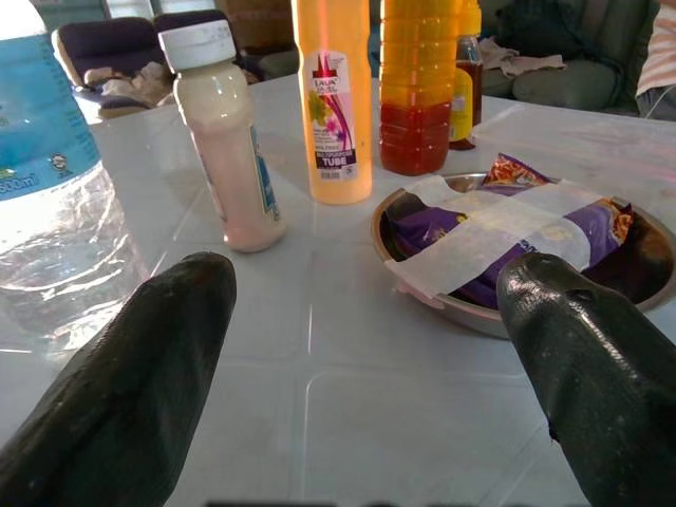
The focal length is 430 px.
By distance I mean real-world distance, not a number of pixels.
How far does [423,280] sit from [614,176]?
0.273 meters

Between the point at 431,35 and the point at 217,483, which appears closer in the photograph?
the point at 217,483

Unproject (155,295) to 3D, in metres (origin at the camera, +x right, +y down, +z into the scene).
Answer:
(-0.031, 0.007, 0.073)

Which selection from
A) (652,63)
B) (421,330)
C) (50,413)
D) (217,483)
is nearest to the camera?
(50,413)

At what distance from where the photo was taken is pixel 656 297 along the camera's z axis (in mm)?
195

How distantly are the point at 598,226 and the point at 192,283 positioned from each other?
0.759ft

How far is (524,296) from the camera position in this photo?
87 mm

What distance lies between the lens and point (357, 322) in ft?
0.763

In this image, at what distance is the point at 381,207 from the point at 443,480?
0.167m

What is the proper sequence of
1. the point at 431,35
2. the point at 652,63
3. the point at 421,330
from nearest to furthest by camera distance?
1. the point at 421,330
2. the point at 431,35
3. the point at 652,63

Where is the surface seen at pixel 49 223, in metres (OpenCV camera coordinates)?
(-0.116, -0.012, 0.171)

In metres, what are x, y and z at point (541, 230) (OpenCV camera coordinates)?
(0.107, -0.012, 0.225)

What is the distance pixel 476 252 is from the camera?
0.221 meters

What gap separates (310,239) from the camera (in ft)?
1.039

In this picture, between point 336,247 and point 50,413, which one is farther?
point 336,247

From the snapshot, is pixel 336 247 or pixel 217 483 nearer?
pixel 217 483

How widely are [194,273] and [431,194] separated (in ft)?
0.761

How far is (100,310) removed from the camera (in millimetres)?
200

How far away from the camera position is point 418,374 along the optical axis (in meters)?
0.200

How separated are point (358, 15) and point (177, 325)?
0.930ft

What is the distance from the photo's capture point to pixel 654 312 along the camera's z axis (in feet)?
0.708

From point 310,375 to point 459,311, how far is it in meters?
0.077

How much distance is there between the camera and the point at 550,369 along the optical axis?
0.078m
